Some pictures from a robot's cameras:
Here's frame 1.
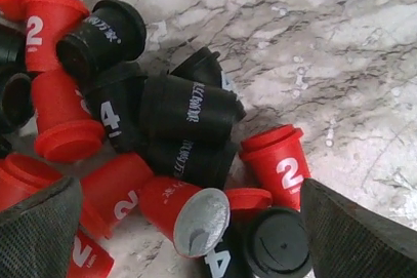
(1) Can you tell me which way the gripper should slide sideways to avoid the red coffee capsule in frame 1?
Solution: right
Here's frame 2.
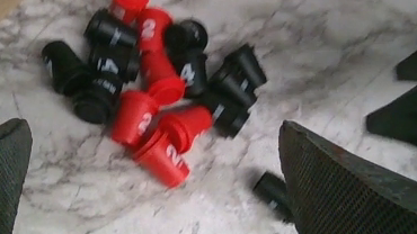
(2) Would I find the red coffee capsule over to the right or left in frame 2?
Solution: left
